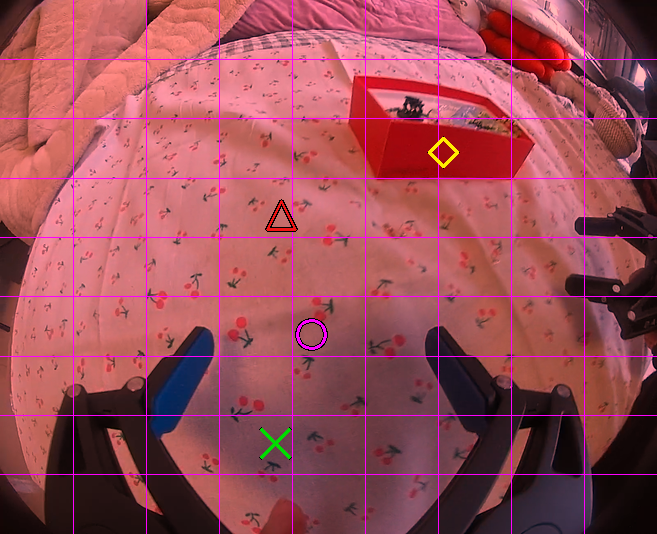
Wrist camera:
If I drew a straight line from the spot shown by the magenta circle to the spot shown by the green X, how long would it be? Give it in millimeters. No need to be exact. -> I get 61 mm.
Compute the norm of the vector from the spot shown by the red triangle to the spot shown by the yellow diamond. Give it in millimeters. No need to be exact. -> ~138 mm
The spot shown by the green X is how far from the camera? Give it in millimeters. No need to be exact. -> 99 mm from the camera.
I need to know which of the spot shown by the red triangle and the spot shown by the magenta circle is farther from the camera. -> It would be the spot shown by the red triangle.
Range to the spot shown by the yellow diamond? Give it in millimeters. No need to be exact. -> That's 173 mm.
